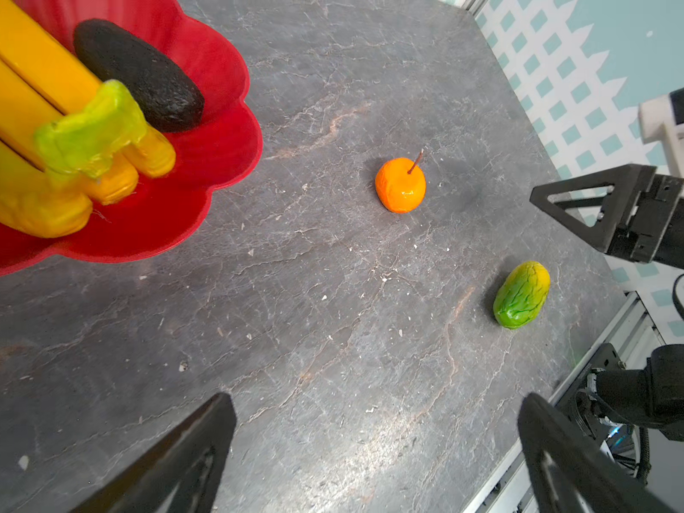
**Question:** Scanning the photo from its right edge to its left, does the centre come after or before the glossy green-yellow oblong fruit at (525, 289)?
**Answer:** After.

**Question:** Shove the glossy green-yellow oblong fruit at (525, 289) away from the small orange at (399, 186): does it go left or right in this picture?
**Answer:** Right.

